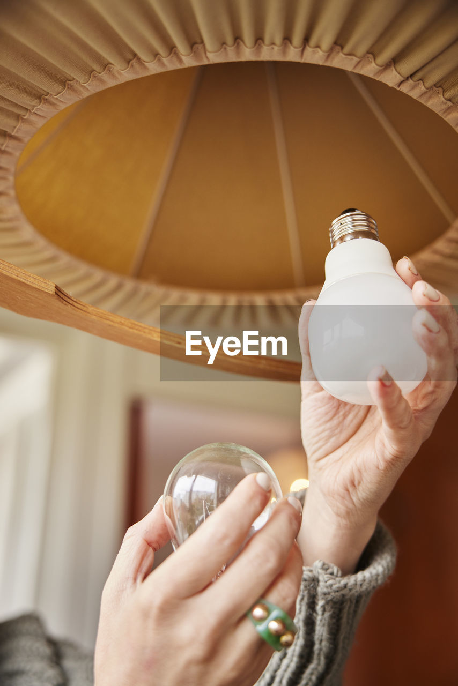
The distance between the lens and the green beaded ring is 29.3 cm.
